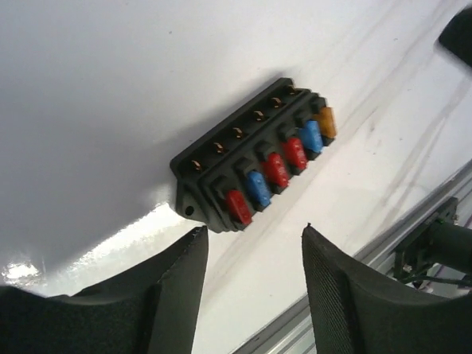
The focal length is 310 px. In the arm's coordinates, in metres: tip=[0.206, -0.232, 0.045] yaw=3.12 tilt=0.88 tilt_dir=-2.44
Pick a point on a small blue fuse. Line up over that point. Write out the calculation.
Small blue fuse: pixel (259, 191)
Where the gripper would land: (228, 222)
Offset right in the picture: about 0.015 m
Offset up in the picture: about 0.015 m
Picture right, in the arm's axes = (cos(yaw), sin(yaw)) = (cos(3.12), sin(3.12)) = (-1.000, 0.022)
Picture up, in the arm's axes = (-sin(yaw), cos(yaw)) = (-0.022, -1.000)
Move = offset right * picture right + offset up * picture up = 0.015 * (-1.000, 0.022) + 0.015 * (-0.022, -1.000) = (-0.015, -0.015) m
New position = tip + move = (0.206, -0.232) + (-0.015, -0.015) = (0.191, -0.247) m
Length of the move = sqrt((-0.015)^2 + (-0.015)^2) = 0.021 m
Lined up to begin with (within 0.02 m)? 0.021 >= 0.02, so no
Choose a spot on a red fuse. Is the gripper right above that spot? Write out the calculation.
Red fuse: pixel (236, 203)
Where the gripper would land: (228, 222)
Offset right in the picture: about 0.001 m
Offset up in the picture: about 0.012 m
Picture right, in the arm's axes = (cos(yaw), sin(yaw)) = (cos(3.12), sin(3.12)) = (-1.000, 0.022)
Picture up, in the arm's axes = (-sin(yaw), cos(yaw)) = (-0.022, -1.000)
Move = offset right * picture right + offset up * picture up = 0.001 * (-1.000, 0.022) + 0.012 * (-0.022, -1.000) = (-0.001, -0.012) m
New position = tip + move = (0.206, -0.232) + (-0.001, -0.012) = (0.205, -0.244) m
Length of the move = sqrt((-0.001)^2 + (-0.012)^2) = 0.012 m
Lined up (within 0.02 m)? 0.012 < 0.02, so yes
